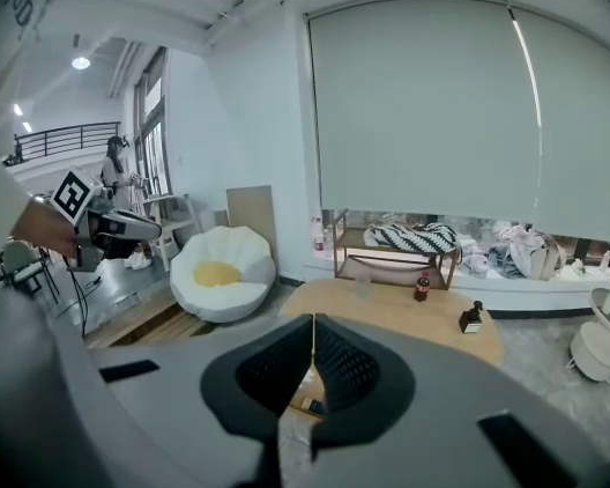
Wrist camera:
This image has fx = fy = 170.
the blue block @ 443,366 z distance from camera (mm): not in view
